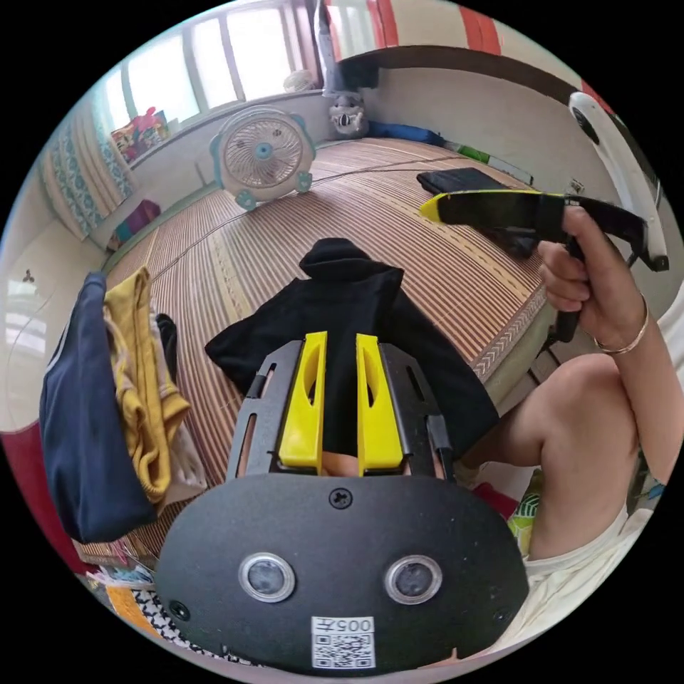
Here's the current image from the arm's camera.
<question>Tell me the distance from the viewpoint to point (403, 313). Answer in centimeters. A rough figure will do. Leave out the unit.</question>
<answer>31</answer>
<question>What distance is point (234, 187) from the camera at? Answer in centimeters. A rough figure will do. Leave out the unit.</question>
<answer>47</answer>
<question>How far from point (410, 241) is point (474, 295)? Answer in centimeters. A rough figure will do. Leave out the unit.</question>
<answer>19</answer>
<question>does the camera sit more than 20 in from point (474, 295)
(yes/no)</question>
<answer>No.</answer>
